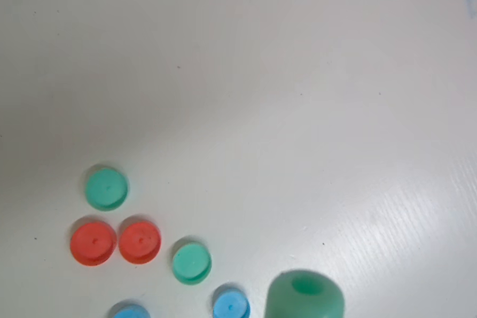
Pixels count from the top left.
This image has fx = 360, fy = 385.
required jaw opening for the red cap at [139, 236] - 0.03 meters.
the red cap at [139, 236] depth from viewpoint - 0.24 meters.
